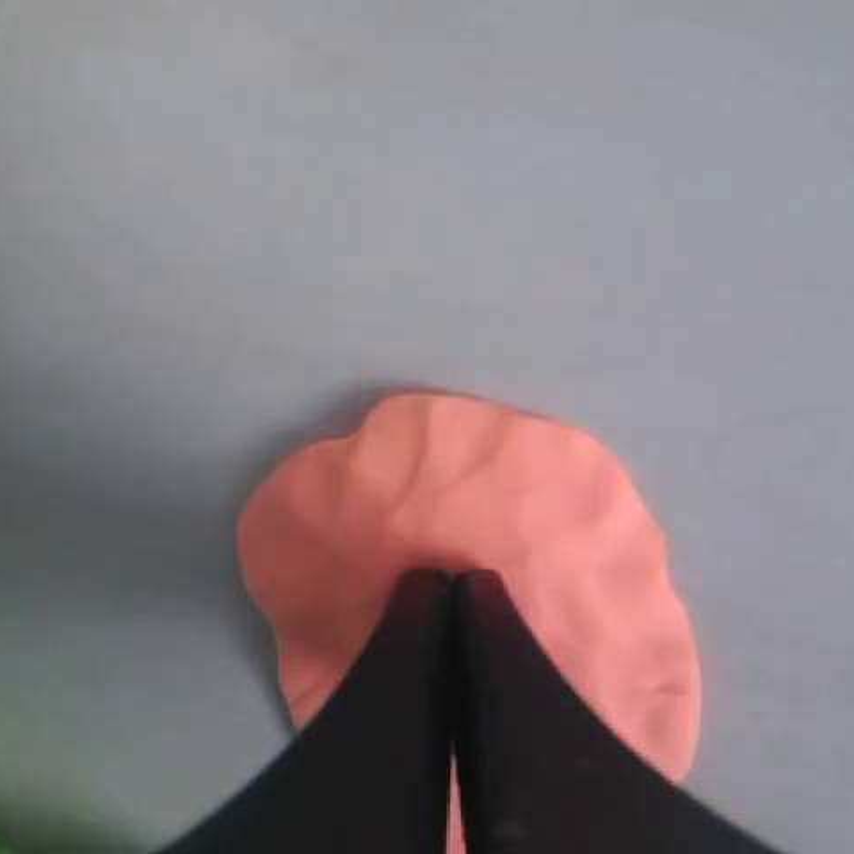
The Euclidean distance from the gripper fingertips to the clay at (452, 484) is 21 mm.
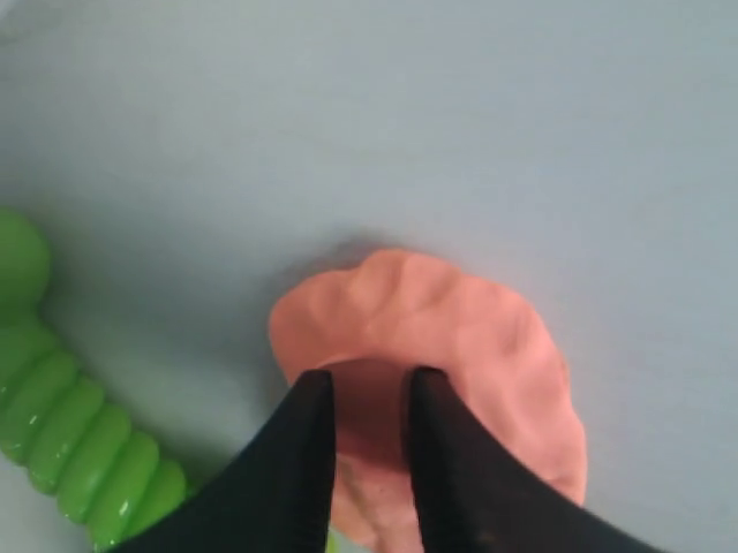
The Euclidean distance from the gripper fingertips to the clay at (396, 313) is 23 mm.
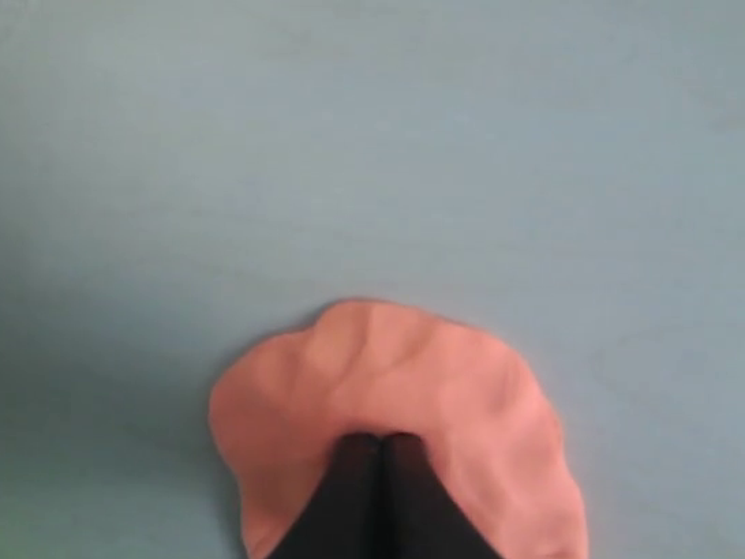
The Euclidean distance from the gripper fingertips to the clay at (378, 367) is 24 mm.
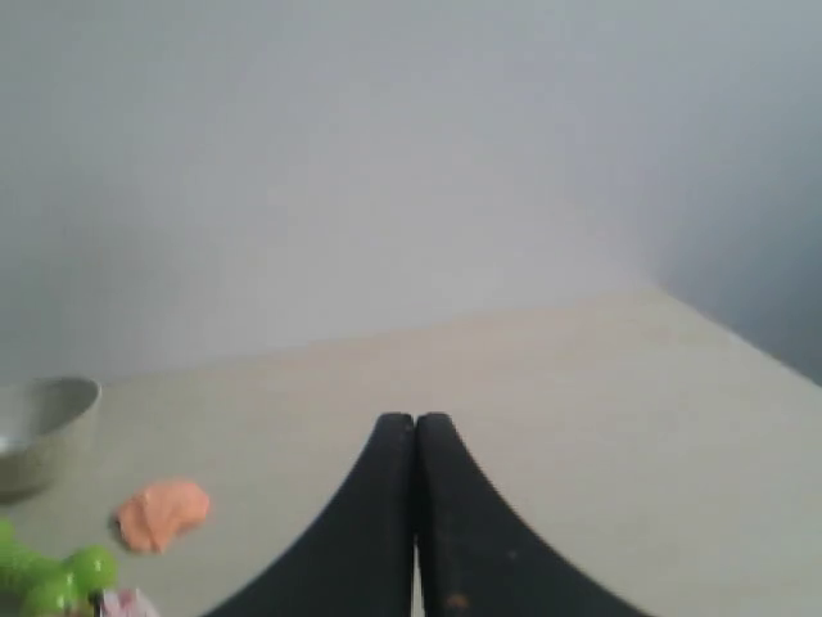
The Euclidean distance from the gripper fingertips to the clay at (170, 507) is 415 mm.
